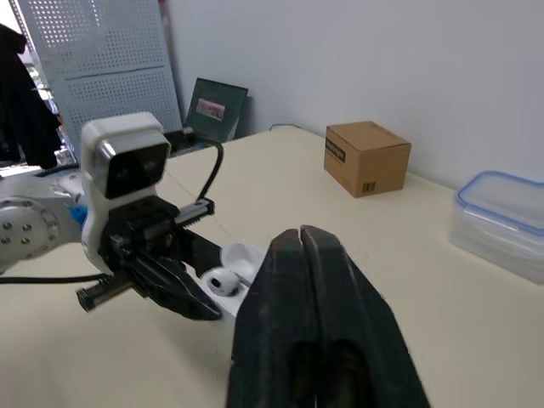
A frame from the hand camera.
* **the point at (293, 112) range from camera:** 904 mm
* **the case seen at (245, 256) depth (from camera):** 216 mm
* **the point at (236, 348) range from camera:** 61 mm
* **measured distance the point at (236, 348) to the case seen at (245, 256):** 156 mm
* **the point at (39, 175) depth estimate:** 280 mm
